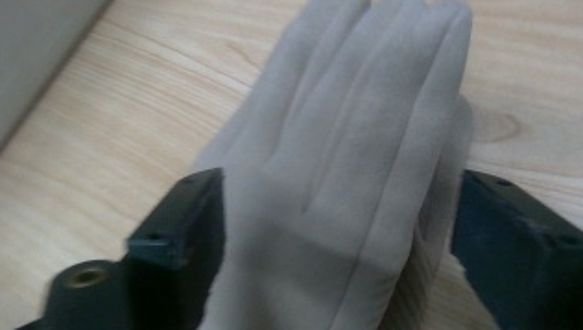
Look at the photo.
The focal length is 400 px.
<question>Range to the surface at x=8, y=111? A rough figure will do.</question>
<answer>approx. 217 mm</answer>
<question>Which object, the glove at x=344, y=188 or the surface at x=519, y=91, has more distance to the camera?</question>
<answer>the surface at x=519, y=91</answer>
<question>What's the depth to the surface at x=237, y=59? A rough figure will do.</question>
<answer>approx. 202 mm</answer>
